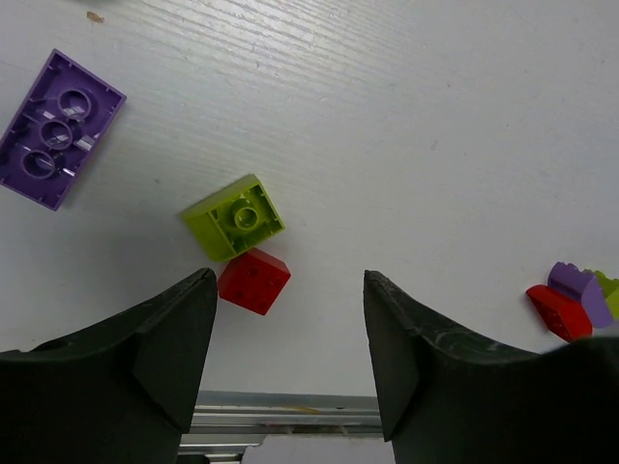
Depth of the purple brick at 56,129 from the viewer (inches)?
Depth: 6.5in.
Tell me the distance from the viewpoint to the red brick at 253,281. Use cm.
Somewhere near 22.3cm.
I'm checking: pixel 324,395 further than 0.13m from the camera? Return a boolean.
True
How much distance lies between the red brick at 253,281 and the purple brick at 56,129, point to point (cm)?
Estimated: 12.3cm.
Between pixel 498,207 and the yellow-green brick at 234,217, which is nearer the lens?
The yellow-green brick at 234,217 sits closer.
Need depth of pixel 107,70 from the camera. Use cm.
Around 18.1cm.
